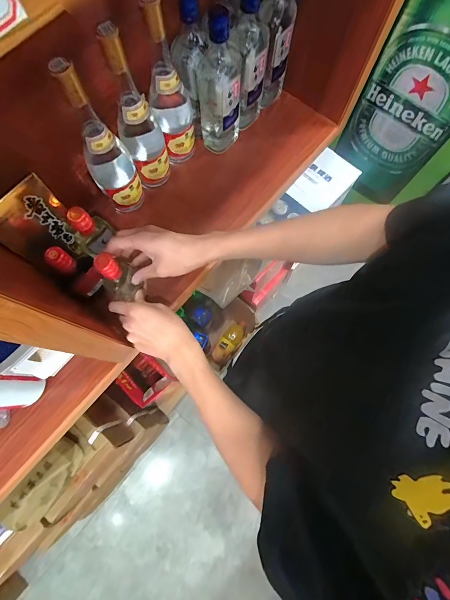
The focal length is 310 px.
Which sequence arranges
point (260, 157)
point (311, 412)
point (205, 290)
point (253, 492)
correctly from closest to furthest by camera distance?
point (311, 412) → point (253, 492) → point (260, 157) → point (205, 290)

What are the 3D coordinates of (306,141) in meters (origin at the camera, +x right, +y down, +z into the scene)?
(0.169, -0.331, 0.653)

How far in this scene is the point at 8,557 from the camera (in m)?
0.795

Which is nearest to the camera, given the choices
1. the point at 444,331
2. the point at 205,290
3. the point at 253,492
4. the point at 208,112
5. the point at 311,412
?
the point at 444,331

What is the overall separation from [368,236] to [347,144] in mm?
1172

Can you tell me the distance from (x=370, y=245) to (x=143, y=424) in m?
0.943

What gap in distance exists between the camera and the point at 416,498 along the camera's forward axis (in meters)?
0.176

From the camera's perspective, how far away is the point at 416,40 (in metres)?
0.948

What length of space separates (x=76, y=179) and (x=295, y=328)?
0.461 m

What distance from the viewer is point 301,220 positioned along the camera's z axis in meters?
0.427

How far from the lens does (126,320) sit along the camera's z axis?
47.9 centimetres

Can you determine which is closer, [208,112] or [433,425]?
[433,425]

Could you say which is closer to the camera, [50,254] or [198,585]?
[50,254]

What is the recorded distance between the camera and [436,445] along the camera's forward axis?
0.578 ft

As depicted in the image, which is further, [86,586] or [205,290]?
[86,586]

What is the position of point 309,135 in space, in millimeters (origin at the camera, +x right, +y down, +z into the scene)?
(177, -346, 655)

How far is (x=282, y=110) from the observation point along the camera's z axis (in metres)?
0.652

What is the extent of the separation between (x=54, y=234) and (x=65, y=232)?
19 millimetres

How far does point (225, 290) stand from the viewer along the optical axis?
1.041 metres

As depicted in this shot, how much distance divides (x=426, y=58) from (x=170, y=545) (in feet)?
6.818

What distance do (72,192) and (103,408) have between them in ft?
2.260

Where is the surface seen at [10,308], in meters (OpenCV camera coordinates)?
(-0.159, 0.007, 0.232)

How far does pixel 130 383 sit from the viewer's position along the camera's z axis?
3.290 ft
